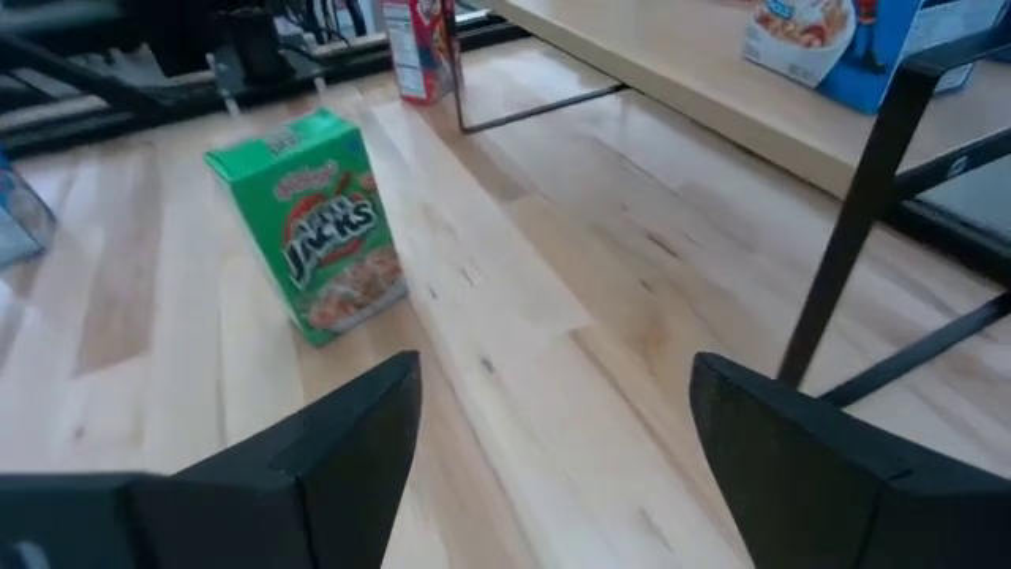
Of the right or left border of the picture, which does the green cereal box near (296, 179) sit nearer to?

left

If you kept only the pixel columns with index above width / 2, would the green cereal box near (296, 179) still be visible?

no

